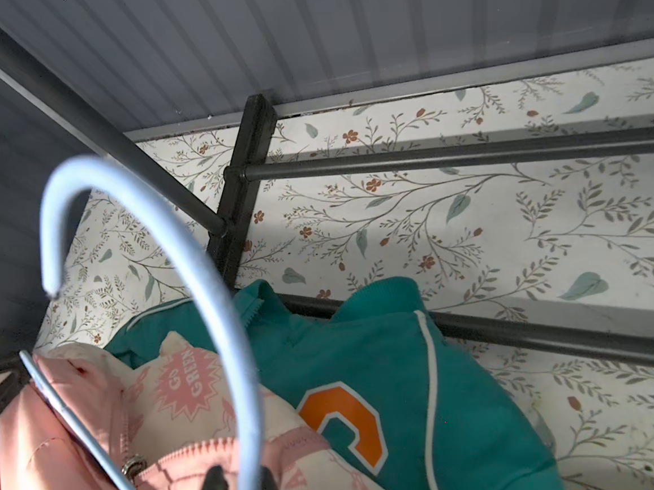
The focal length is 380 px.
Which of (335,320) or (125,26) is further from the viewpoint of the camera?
(125,26)

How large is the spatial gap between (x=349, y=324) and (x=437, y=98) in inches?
12.08

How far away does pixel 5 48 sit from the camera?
23.2 cm

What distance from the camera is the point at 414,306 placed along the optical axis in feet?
0.902

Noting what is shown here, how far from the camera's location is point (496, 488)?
0.202 m

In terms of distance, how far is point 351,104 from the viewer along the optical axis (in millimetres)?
527

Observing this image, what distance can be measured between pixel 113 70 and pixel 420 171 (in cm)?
49.7

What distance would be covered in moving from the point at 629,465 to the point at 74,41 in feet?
2.502

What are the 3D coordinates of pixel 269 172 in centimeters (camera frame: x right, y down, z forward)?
(-7.6, -8.4, 47.7)

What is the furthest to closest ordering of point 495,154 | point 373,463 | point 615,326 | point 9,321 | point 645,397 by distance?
point 9,321, point 495,154, point 615,326, point 645,397, point 373,463

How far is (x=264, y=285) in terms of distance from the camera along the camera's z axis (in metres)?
0.374

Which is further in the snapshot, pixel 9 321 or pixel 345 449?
pixel 9 321

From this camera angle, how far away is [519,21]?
0.449m

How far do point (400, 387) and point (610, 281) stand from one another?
21.6 cm

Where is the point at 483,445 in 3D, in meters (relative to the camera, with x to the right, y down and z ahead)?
(0.079, 0.099, 0.216)

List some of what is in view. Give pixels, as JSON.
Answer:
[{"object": "light blue wire hanger", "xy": [252, 410]}]

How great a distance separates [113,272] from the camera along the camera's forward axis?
552mm

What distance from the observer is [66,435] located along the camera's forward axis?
0.180 m
